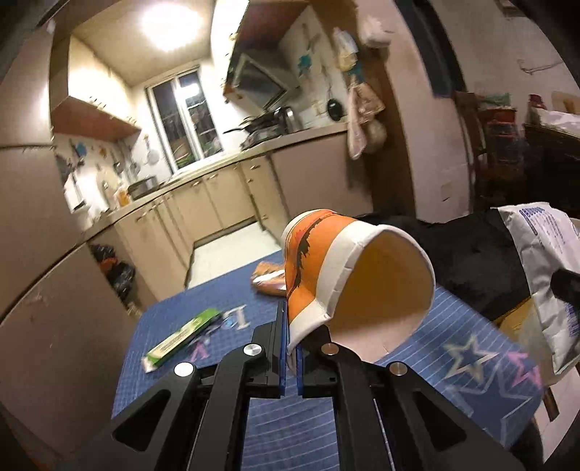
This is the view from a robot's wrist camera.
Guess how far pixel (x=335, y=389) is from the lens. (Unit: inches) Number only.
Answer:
2.4
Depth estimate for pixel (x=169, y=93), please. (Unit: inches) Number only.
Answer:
82.2
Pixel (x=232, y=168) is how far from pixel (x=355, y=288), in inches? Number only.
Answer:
95.7
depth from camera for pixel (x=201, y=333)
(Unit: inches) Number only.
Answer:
14.0
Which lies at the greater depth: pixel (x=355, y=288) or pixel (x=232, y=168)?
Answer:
pixel (x=232, y=168)
